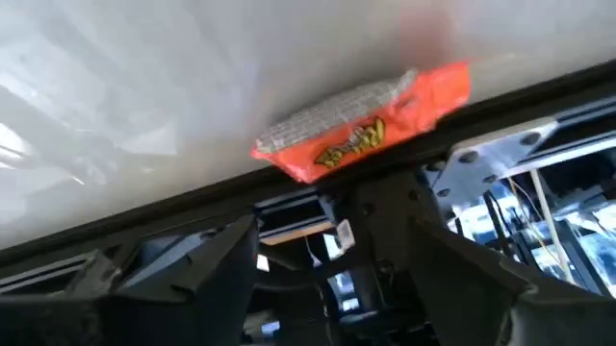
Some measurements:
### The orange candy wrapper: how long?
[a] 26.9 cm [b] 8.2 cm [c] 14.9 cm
[b] 8.2 cm

